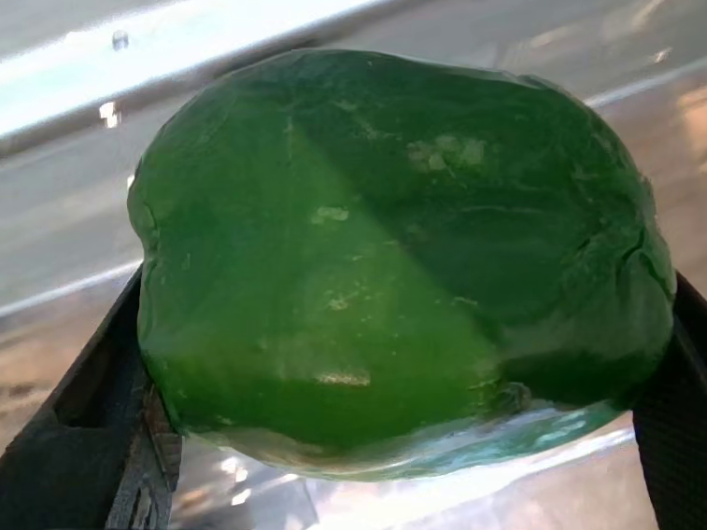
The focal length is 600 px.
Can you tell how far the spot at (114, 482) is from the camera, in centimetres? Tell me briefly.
Depth: 7.1 cm.
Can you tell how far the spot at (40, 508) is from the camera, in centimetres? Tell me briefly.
Depth: 6.8 cm.
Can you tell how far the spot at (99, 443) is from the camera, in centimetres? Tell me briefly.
Depth: 7.5 cm.
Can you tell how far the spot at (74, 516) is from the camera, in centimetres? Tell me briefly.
Depth: 6.7 cm.
